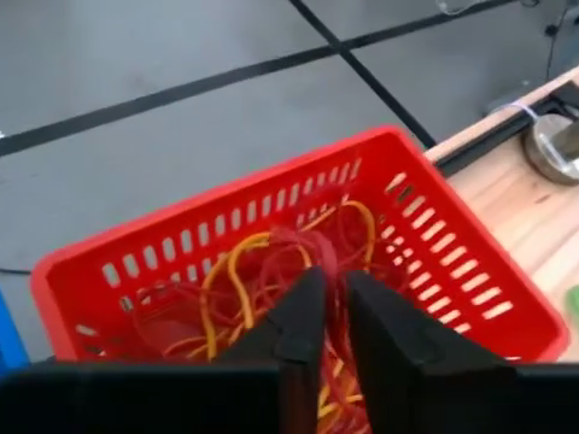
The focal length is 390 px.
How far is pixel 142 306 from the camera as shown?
16.0 centimetres

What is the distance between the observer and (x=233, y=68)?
1.704 meters

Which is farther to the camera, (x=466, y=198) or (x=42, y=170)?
(x=42, y=170)

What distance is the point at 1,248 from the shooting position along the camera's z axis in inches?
44.85

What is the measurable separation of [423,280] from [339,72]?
1792 mm

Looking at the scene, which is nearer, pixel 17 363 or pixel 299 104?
pixel 17 363

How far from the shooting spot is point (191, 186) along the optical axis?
4.464 ft

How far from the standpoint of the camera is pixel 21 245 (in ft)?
3.790

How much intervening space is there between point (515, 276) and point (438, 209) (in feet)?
0.133

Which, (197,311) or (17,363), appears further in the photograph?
(197,311)

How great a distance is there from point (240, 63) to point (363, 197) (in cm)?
168.9

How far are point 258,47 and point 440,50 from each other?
101.4cm

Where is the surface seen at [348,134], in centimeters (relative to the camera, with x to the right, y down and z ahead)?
(24.7, -34.6, 163.6)

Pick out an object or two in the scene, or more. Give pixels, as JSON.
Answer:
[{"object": "red basket", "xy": [287, 289]}]

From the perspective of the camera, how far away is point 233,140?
1.499 m

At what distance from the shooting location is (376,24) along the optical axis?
209.5 centimetres

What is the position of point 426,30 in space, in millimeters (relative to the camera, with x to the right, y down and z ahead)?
(767, -1043, 2159)

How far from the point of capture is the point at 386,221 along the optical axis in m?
0.192
